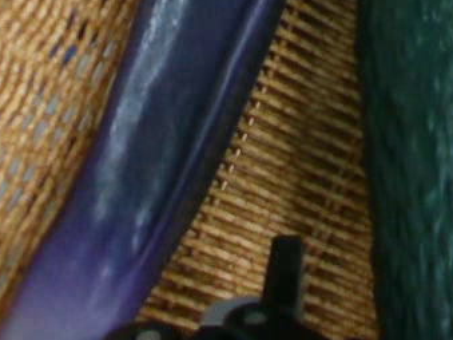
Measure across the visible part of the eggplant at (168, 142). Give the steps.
Real size ≈ 3.3 cm
Edge pixels: (105, 116), (218, 164)
Apparent size = √((218 − 105)² + (164 − 116)²) = 123 px
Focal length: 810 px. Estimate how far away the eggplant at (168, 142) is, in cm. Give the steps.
Distance from the camera = focal length × real size / apparent size = 810 × 3.3 / 123 = 21.7 cm
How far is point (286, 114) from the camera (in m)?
0.25
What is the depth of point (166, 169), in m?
0.21
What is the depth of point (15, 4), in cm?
21.1
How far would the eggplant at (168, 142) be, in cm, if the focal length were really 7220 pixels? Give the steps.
Distance from the camera = focal length × real size / apparent size = 7220 × 3.3 / 123 = 193.7 cm
